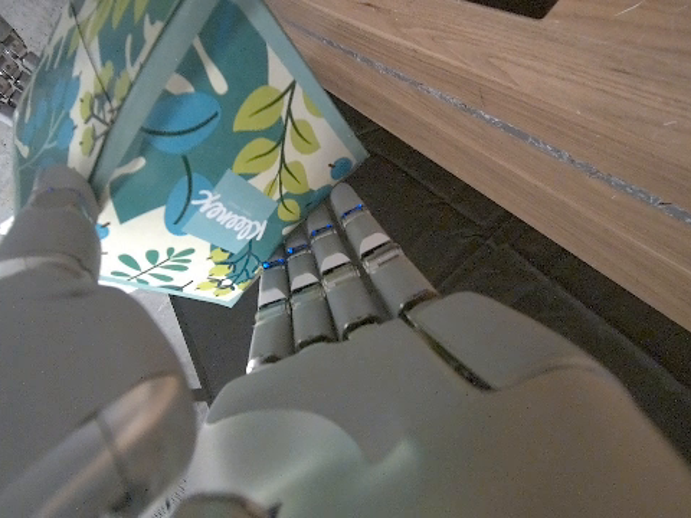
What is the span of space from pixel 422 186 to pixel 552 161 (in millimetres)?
349

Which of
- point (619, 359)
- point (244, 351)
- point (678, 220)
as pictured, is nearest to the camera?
point (678, 220)

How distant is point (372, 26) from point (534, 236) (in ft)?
1.399

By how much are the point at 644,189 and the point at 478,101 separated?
0.181 m

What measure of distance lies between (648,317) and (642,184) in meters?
0.301

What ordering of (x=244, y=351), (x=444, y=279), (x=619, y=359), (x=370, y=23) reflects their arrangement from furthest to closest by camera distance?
(x=244, y=351) → (x=444, y=279) → (x=619, y=359) → (x=370, y=23)

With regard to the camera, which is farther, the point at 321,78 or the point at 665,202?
the point at 321,78

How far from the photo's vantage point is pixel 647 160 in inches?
11.93

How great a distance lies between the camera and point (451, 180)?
0.720 metres

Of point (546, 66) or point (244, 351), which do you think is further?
point (244, 351)

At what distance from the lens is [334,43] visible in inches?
24.17

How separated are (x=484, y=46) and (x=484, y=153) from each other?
0.213 m

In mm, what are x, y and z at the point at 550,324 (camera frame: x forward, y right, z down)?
(578, 332, 100)

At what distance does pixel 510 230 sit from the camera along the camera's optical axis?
643 millimetres

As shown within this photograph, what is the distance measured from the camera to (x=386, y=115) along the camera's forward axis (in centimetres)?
73.4

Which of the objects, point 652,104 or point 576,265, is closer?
point 652,104

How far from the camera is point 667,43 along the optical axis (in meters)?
0.217

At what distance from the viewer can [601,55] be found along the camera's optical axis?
9.94 inches

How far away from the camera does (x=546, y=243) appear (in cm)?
61.3

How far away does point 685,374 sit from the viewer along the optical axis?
1.637 ft

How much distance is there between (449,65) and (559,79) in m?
0.136

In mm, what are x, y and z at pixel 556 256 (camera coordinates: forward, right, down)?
(600, 352, -2)

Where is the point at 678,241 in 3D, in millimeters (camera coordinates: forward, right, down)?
(360, 320, -15)
